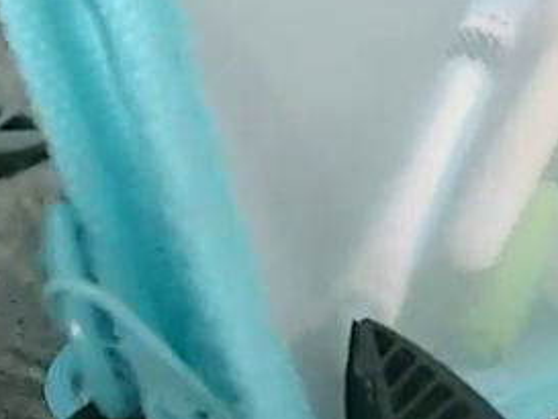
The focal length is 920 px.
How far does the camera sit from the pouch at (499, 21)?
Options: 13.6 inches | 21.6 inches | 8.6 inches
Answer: 8.6 inches
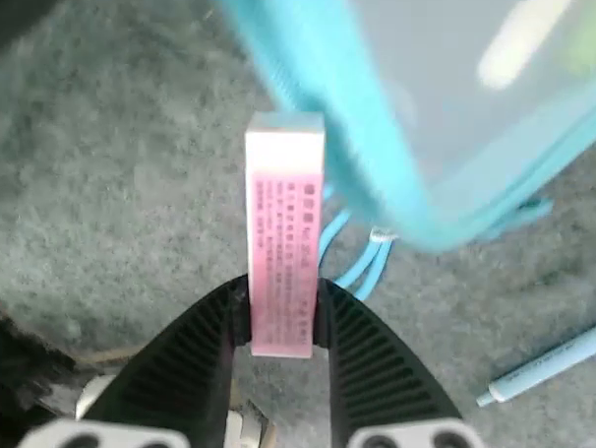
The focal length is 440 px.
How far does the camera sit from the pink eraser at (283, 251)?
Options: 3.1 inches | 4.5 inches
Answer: 4.5 inches
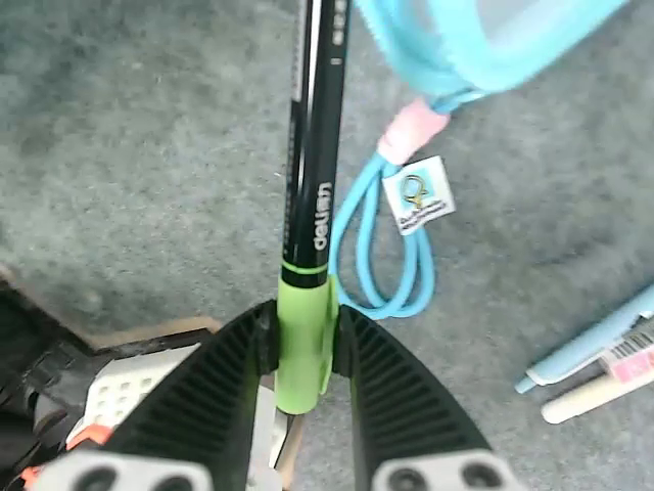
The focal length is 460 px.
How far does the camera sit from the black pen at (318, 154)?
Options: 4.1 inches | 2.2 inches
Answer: 4.1 inches
